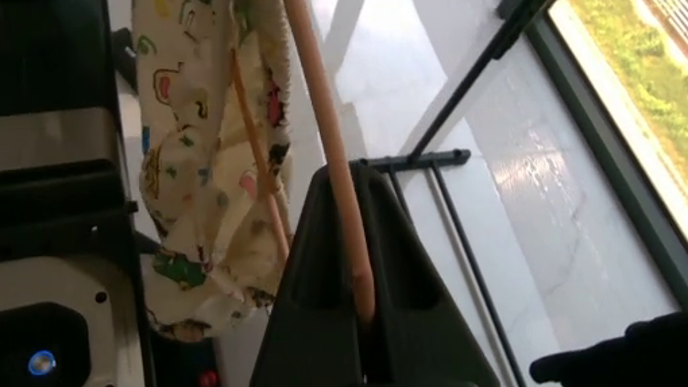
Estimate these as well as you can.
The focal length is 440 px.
What's the depth of pixel (460, 182) in this frame? Report lengths in centimeters. Reply in plain English.
In camera coordinates, pixel (460, 182) has a depth of 106.9cm.
What's the depth of pixel (54, 196) in this frame? Report lengths in centimeters. Reply in plain English.
In camera coordinates, pixel (54, 196) has a depth of 29.9cm.
What's the depth of pixel (2, 117) in this frame? Report lengths in centimeters. Reply in plain English.
In camera coordinates, pixel (2, 117) has a depth of 29.7cm.
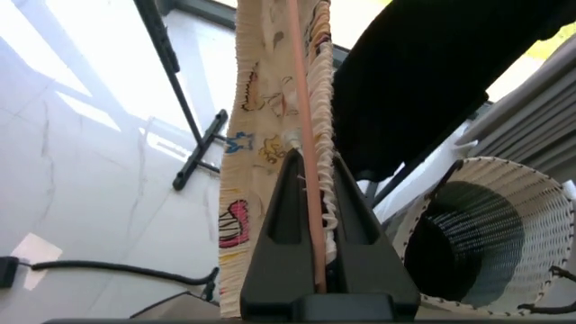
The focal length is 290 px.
What's the depth of pixel (496, 126) in this frame? Report lengths in centimeters. Reply in plain English.
In camera coordinates, pixel (496, 126) has a depth of 138.5cm.
What's the depth of pixel (553, 131) in this frame? Report lengths in centimeters. Reply in plain English.
In camera coordinates, pixel (553, 131) has a depth of 122.7cm.
What's the depth of pixel (450, 212) in this frame? Report lengths in centimeters. Reply in plain English.
In camera coordinates, pixel (450, 212) has a depth of 136.3cm.
